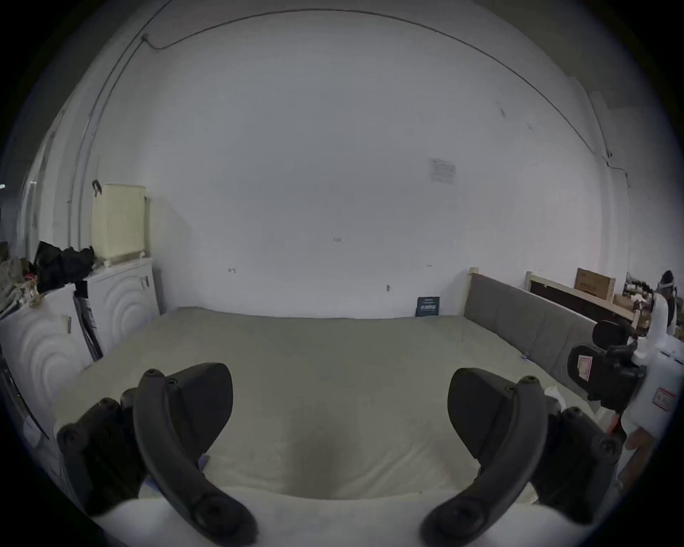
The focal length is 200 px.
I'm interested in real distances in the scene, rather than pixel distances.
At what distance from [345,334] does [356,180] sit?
2.807 feet

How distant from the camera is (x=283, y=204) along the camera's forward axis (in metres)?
1.08

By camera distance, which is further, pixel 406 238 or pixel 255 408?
pixel 406 238

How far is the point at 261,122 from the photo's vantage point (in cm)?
95.3

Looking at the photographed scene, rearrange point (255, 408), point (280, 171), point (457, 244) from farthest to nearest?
point (457, 244) → point (280, 171) → point (255, 408)

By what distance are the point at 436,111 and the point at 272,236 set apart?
139.5cm

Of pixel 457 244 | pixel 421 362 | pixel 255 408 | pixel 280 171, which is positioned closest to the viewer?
pixel 255 408

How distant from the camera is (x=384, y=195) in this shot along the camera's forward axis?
1.11m

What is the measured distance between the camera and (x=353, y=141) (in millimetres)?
1032

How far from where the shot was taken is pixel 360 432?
0.44 metres

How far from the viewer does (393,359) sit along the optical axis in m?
0.79

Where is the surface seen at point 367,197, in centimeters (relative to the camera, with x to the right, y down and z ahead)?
(14.6, -44.6, 111.1)

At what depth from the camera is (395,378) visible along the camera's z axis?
67.1cm

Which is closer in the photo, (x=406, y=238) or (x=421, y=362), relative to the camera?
(x=421, y=362)

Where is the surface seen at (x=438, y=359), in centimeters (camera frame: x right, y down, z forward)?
(42.0, 37.3, 77.1)

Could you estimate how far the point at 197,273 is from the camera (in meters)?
1.11

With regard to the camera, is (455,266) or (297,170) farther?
(455,266)

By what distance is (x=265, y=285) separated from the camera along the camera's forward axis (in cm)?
116.5

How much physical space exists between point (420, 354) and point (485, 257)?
95.7 cm

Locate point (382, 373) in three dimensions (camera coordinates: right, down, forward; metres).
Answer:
(0.151, 0.376, 0.698)

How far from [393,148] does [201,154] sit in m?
1.23

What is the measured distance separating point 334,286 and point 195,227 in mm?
978

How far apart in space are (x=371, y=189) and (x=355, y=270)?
1.602ft
